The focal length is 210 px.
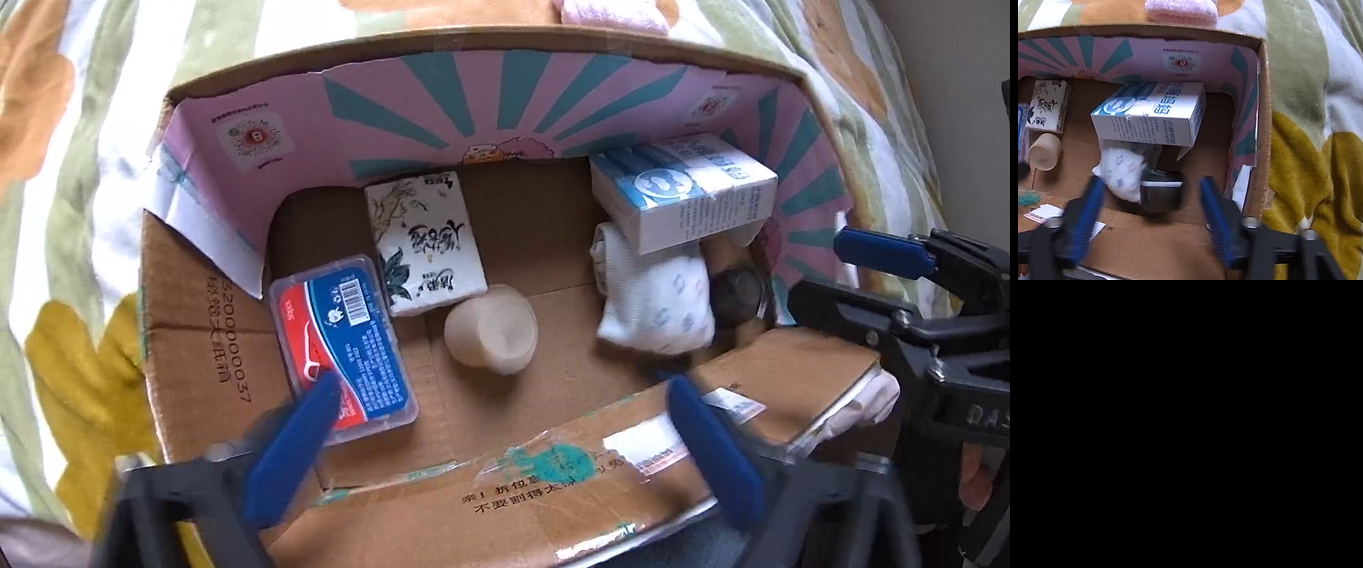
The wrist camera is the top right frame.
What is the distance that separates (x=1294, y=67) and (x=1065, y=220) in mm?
218

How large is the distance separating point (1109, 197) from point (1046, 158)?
0.075 m

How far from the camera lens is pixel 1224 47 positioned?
133 mm

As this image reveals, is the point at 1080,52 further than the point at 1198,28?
Yes

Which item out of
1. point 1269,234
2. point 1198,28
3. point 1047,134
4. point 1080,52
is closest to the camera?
point 1269,234

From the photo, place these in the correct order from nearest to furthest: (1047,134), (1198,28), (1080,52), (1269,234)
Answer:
(1269,234)
(1198,28)
(1080,52)
(1047,134)

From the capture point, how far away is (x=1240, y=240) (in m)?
0.081

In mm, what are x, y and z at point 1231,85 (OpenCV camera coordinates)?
(37, -47, 179)

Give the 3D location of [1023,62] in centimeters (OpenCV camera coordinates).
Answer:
(-17.3, -8.2, 16.1)

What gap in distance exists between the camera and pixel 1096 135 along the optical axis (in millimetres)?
202

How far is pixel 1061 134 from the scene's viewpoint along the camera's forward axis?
199 millimetres

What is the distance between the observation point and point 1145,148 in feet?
0.561

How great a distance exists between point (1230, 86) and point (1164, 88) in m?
0.057

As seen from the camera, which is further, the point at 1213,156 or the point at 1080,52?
the point at 1213,156

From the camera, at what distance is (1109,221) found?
160mm

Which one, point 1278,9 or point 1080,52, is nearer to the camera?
point 1080,52

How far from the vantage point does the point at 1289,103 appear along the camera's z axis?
18.7cm

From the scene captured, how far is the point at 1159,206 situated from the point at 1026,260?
113mm

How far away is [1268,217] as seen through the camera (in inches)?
7.26

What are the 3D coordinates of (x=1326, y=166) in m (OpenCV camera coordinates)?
(0.148, 0.030, 0.194)

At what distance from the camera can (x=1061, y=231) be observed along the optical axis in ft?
0.229

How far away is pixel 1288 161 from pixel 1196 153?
0.309 ft

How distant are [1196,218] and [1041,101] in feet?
0.650
